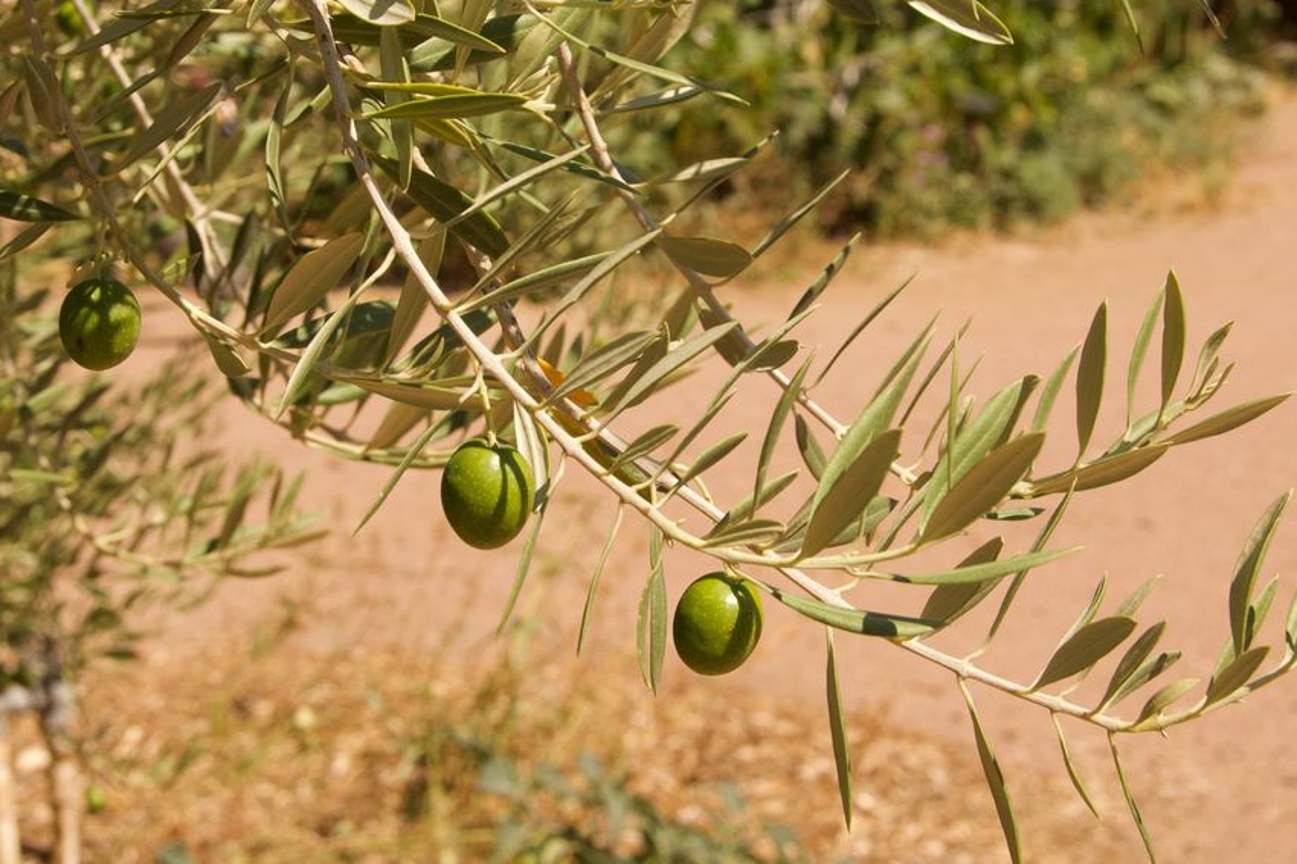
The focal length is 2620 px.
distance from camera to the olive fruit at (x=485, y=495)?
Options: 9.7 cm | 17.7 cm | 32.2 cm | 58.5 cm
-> 58.5 cm
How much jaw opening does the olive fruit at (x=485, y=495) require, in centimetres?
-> 2.0 cm
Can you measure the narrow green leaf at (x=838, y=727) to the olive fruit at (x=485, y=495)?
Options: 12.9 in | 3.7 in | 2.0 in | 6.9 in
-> 3.7 in
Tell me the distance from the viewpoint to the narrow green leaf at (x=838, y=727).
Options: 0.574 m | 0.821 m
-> 0.574 m
